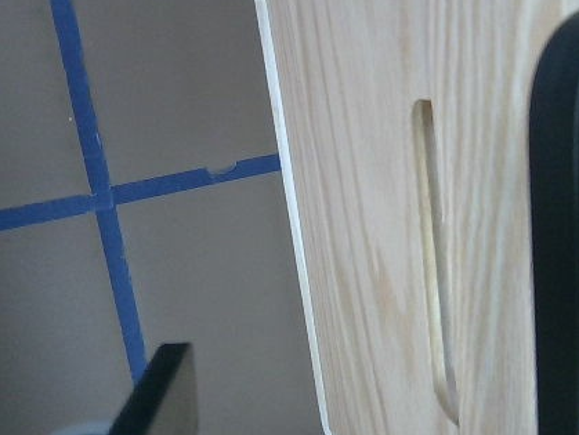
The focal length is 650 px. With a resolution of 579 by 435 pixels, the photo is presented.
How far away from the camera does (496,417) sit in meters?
0.214

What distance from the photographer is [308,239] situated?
0.351 meters

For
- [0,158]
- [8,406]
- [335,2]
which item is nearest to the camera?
[335,2]

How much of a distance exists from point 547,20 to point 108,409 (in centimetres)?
30.4

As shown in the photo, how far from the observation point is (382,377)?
0.991 feet

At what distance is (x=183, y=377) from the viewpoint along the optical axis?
0.136 m

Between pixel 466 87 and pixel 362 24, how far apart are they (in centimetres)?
6.5

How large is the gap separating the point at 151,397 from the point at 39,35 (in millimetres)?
234

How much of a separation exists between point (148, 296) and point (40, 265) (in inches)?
2.20

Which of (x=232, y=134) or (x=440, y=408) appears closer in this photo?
(x=440, y=408)

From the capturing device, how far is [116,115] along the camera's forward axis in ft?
1.066

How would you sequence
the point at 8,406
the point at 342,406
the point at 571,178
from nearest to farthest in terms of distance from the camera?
the point at 571,178 < the point at 8,406 < the point at 342,406

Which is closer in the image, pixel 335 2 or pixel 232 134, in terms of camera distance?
pixel 335 2

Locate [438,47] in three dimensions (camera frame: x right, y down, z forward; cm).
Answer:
(4.5, -5.2, 19.3)

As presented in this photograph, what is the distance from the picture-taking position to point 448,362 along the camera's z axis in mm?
238

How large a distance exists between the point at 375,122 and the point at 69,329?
19.7cm

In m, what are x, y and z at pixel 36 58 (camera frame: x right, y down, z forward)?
(-0.116, -0.073, 0.306)

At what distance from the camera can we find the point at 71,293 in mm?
338

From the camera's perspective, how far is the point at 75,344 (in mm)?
345

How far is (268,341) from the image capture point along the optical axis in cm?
38.6

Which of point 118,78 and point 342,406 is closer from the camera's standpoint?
point 118,78

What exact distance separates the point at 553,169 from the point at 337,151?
17.9 centimetres

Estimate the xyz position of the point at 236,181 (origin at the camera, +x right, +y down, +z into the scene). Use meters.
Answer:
(-0.028, -0.020, 0.356)
